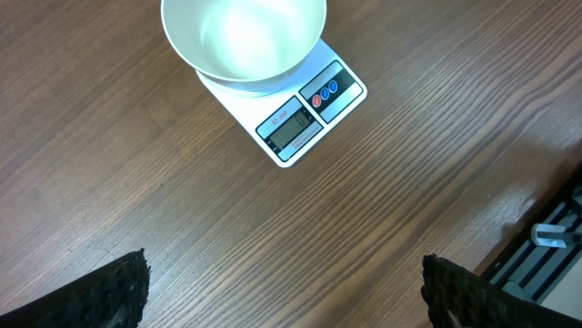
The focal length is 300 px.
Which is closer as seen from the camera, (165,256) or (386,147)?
(165,256)

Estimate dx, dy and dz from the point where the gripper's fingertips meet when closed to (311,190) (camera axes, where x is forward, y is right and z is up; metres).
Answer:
(0.279, 0.026, 0.001)

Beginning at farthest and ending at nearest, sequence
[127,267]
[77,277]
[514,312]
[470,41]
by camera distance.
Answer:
[470,41] > [77,277] > [127,267] > [514,312]

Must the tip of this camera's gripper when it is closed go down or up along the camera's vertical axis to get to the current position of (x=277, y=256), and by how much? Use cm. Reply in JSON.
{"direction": "down", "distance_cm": 7.8}

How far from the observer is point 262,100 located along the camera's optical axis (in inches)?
14.33

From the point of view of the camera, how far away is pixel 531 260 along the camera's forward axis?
35.8 centimetres

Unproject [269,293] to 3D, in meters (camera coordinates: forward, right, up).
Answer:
(0.353, -0.027, -0.155)

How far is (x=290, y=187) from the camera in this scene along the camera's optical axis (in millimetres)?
374

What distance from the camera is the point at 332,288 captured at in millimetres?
357

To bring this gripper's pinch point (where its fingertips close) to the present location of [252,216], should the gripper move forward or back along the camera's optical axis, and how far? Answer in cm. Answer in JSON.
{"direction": "forward", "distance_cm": 27.1}

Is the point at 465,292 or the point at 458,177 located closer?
the point at 465,292

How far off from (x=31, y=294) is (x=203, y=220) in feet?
0.704

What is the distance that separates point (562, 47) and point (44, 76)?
0.717 meters

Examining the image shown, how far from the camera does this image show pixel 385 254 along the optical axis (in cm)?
36.5

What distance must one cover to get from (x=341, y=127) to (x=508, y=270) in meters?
0.269

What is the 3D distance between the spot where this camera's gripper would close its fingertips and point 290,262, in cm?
27.8

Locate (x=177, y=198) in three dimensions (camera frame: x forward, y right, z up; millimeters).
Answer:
(366, -142, -42)

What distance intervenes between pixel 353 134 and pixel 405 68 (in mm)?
121

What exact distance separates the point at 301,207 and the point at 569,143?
1.235 ft

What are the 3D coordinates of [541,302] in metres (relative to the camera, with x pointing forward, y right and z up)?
(0.352, 0.301, -0.165)

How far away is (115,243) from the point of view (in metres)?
0.355

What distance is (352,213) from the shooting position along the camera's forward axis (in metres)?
0.372

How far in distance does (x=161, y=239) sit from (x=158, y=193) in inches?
2.19

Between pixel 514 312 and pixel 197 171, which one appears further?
pixel 197 171

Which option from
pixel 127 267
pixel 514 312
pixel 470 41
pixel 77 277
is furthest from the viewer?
pixel 470 41

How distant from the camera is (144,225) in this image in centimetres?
35.9

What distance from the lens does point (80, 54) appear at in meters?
0.392
